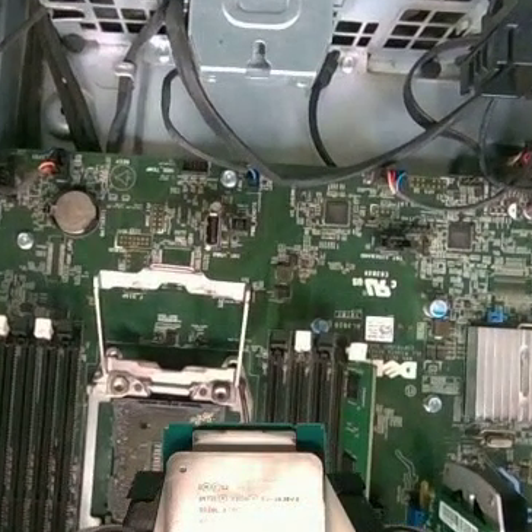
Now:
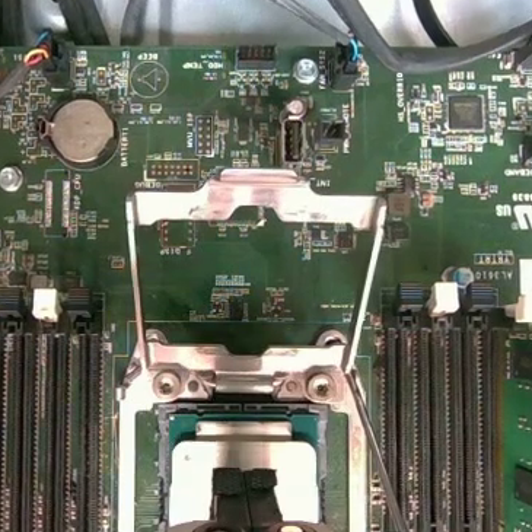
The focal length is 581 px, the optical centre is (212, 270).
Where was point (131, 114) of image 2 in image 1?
[109, 201]
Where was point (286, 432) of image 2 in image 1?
[197, 420]
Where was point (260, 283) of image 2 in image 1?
[188, 321]
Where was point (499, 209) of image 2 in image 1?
[354, 280]
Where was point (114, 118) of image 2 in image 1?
[97, 204]
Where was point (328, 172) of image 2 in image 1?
[239, 248]
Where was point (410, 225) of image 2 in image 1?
[292, 288]
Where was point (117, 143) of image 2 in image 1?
[98, 221]
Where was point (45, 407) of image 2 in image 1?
[39, 395]
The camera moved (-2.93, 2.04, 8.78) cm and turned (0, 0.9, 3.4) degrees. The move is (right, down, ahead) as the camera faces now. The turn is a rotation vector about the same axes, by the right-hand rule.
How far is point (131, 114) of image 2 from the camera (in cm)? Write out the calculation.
In image 1: (109, 201)
Lens distortion: small
Corrected for the turn = (109, 201) rotated by (0, -0.9, -3.4) degrees = (96, 207)
Disparity in y = 207 - 114 = 93 px
Pixels from centre = 207 - 270 = -63 px
Depth = (focal length · move down - pixels from centre · move ahead) / disparity = (581 · 2.04 - (-63) · 8.78) / 93 = (1185.24 - (-553.14)) / 93 = 1738.38 / 93 = 18.7 cm
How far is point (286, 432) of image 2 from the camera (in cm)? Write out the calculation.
In image 1: (197, 420)
Lens distortion: small
Corrected for the turn = (197, 420) rotated by (0, -0.9, -3.4) degrees = (197, 421)
Disparity in x = 197 - 286 = -89 px
Pixels from centre = 197 - 212 = -15 px
Depth = (focal length · move right - pixels from centre · move ahead) / disparity = (581 · (-2.93) - (-15) · 8.78) / (-89) = (-1702.33 - (-131.7)) / (-89) = -1570.63 / (-89) = 17.6 cm
